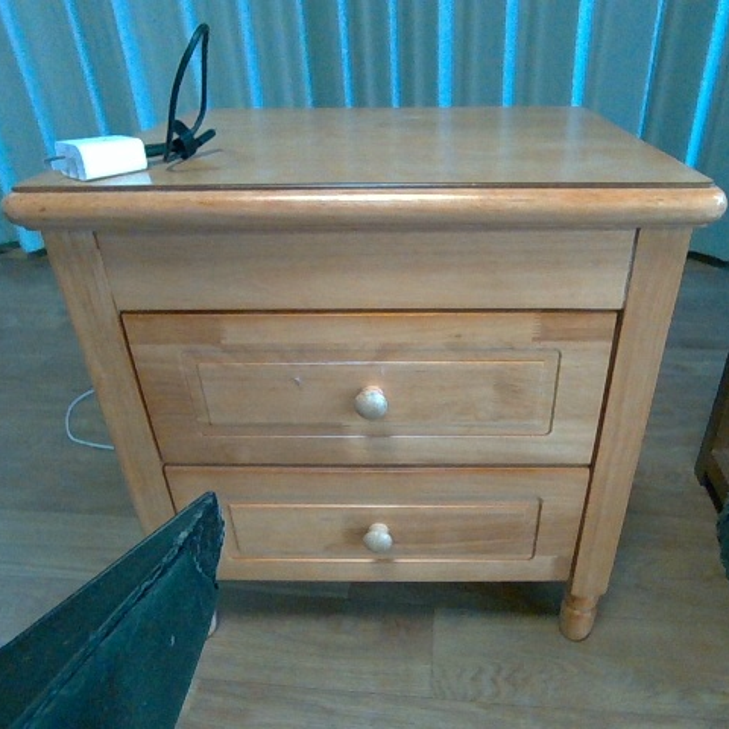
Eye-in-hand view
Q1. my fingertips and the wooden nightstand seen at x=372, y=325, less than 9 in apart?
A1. No

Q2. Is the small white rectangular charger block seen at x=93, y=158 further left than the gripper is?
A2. Yes

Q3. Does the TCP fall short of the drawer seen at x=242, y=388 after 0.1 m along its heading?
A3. Yes

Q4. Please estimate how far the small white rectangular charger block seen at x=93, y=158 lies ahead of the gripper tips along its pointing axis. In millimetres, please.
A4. 337 mm or so.

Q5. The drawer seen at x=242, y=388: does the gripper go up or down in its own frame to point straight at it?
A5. Move down.

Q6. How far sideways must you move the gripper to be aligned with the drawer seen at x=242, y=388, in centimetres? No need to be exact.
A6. Looks like 14 cm to the left.

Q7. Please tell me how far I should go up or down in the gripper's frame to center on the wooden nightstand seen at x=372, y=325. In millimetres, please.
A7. Shift 125 mm down.

